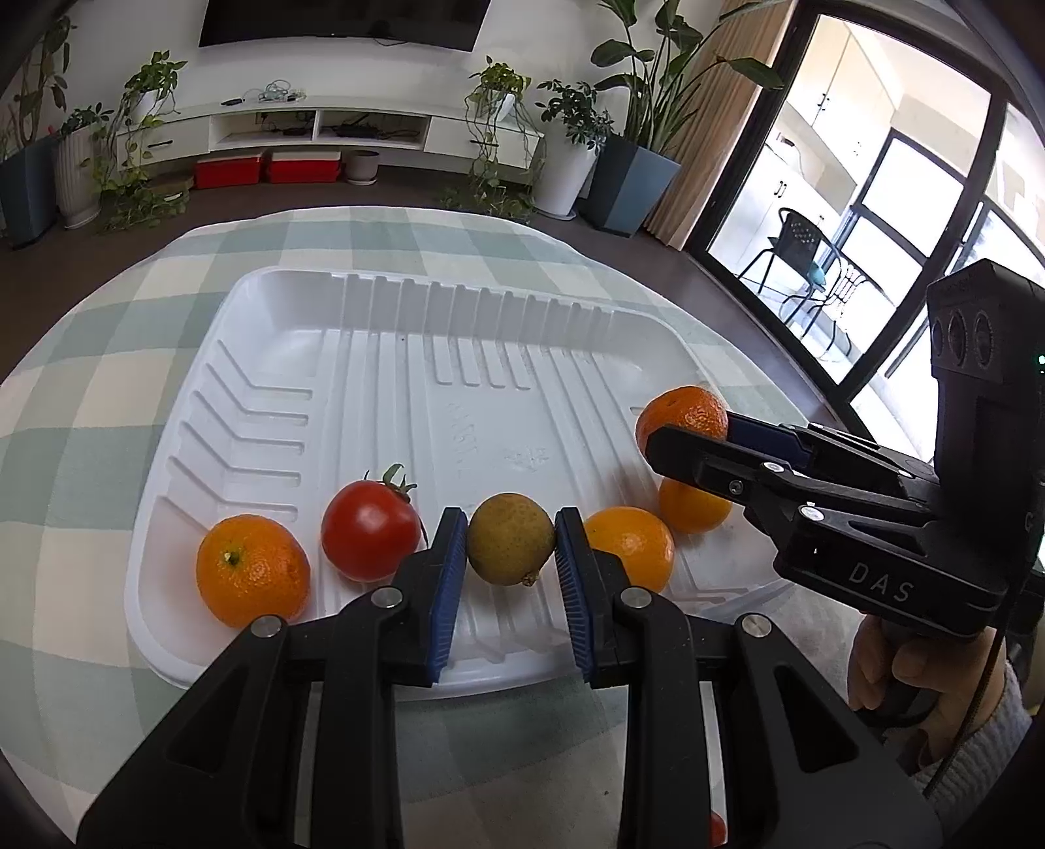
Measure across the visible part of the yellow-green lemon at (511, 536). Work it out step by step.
Actual size ≈ 2.8 cm
Opposite edges: (511, 492), (511, 586)
Size in the image = 586 − 492 = 94 px
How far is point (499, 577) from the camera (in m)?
0.111
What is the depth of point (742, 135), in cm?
177.0
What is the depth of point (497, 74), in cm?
135.0
